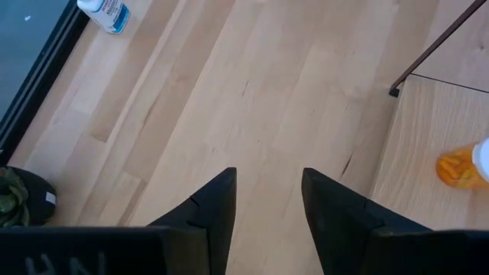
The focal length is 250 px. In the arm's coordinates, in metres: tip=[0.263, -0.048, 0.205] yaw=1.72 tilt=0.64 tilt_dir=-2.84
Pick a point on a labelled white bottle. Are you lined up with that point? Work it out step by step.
Labelled white bottle: pixel (108, 11)
Going straight down, the gripper lands at: (274, 202)
Offset right in the picture ≈ -0.248 m
Offset up in the picture ≈ 0.286 m
Picture right, in the arm's axes = (cos(yaw), sin(yaw)) = (cos(1.72), sin(1.72)) = (-0.149, 0.989)
Picture up, in the arm's axes = (-sin(yaw), cos(yaw)) = (-0.989, -0.149)
Move = offset right * picture right + offset up * picture up = -0.248 * (-0.149, 0.989) + 0.286 * (-0.989, -0.149) = (-0.246, -0.288) m
Goal = tip + move = (0.263, -0.048) + (-0.246, -0.288) = (0.017, -0.336) m
Distance to move = sqrt((-0.246)^2 + (-0.288)^2) = 0.379 m
Lined up (within 0.02 m)? 0.379 >= 0.02, so no
